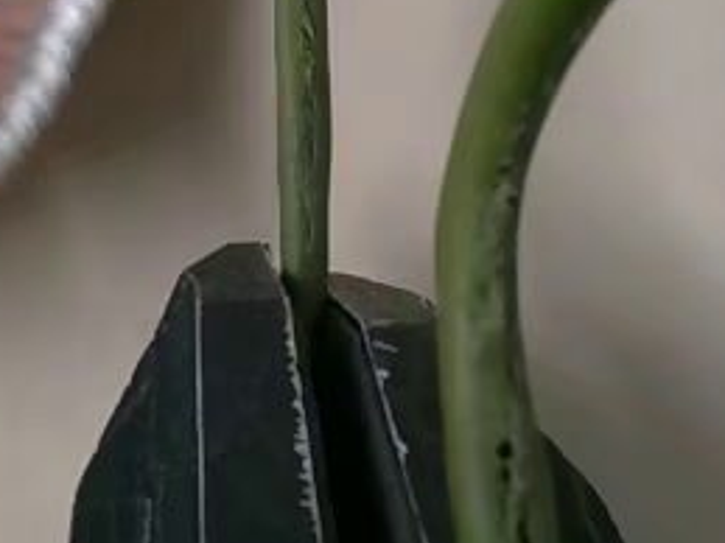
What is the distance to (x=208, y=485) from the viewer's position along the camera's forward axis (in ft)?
0.20

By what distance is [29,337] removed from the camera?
0.423 ft

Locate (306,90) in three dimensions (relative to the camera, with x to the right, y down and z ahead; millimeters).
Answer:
(-5, -16, 100)

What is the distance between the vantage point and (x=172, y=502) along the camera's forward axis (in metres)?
0.06

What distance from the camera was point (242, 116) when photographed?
11.2cm

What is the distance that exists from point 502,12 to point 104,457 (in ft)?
0.11

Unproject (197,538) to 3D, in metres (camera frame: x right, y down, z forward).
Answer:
(-0.009, 0.014, 0.060)

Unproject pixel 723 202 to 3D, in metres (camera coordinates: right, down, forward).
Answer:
(0.031, -0.006, 0.100)

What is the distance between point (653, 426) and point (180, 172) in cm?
5.2

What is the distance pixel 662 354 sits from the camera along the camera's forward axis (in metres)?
0.10

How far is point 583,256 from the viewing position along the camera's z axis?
10.4 centimetres

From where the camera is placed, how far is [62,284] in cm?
12.5

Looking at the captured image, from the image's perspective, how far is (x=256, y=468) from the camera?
2.47 inches

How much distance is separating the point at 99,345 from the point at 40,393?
1.2 centimetres

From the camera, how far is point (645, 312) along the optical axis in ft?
0.34
